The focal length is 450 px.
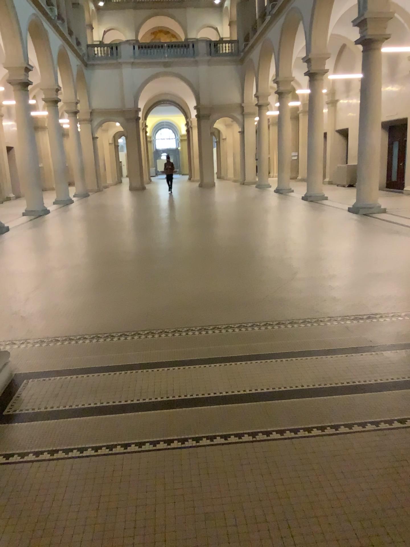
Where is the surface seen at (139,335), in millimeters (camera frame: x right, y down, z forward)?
(-593, 617, 4117)

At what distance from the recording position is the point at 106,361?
3.62 m

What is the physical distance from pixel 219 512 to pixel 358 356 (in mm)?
1907

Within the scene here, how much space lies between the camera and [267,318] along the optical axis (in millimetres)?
4352

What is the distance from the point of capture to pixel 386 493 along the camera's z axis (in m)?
2.09

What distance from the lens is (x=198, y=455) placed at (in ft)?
7.86

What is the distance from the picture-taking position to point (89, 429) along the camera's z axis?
2.68 meters

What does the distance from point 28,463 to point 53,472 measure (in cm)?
18

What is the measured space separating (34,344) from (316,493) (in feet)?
9.26

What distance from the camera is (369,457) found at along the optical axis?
2328 millimetres

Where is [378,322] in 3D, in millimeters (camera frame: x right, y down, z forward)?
(1584, 502, 4133)

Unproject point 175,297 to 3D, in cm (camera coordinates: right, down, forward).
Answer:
(-32, 32, 498)

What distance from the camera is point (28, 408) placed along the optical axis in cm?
296

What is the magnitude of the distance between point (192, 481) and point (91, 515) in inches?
19.3

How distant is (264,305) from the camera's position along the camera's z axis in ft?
15.2

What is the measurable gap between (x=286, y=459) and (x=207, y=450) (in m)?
0.42

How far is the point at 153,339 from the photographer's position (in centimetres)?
402
